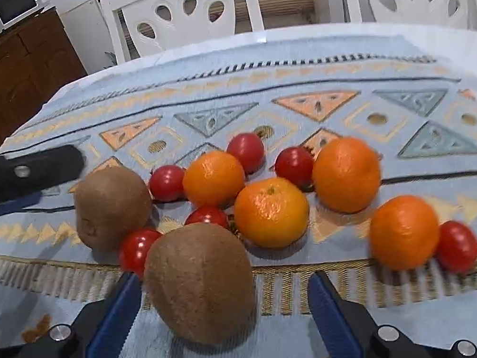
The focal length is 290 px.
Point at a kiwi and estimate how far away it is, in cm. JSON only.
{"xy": [199, 278], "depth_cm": 12.5}
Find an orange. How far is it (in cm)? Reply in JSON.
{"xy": [405, 224], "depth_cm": 12.4}
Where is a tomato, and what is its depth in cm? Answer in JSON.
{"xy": [458, 244], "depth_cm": 11.7}
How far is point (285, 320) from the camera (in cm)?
14.5
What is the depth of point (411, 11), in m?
0.425
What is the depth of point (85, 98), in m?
0.431
